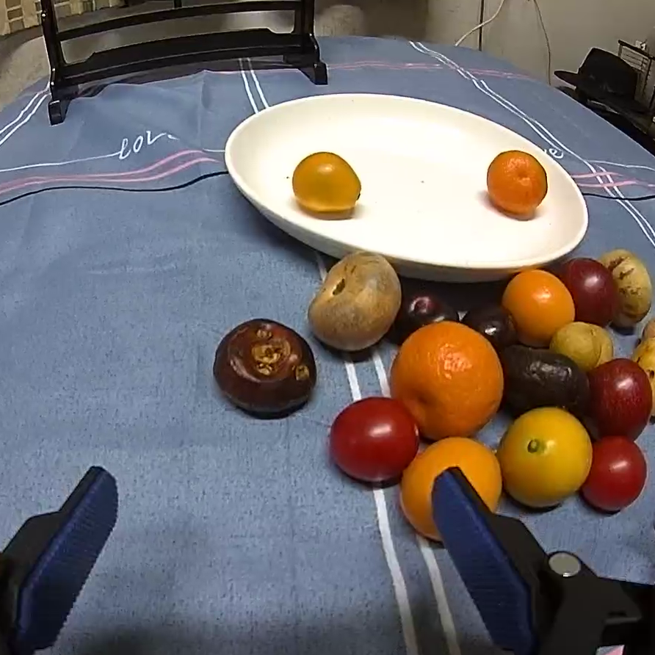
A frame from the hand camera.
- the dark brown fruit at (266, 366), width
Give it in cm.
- Width-wise, the dark brown fruit at (266, 366) comes in at 4.2 centimeters.
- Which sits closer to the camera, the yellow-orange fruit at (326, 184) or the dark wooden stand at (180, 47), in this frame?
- Between the dark wooden stand at (180, 47) and the yellow-orange fruit at (326, 184), the nearer to the camera turns out to be the yellow-orange fruit.
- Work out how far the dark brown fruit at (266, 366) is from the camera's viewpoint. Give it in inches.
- The dark brown fruit at (266, 366) lies at roughly 7.1 inches from the camera.
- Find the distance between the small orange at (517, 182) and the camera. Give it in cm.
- The range from the camera to the small orange at (517, 182) is 25.7 centimeters.
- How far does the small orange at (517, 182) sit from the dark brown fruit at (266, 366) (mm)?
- Straight-line distance, the dark brown fruit at (266, 366) to the small orange at (517, 182): 219 millimeters.
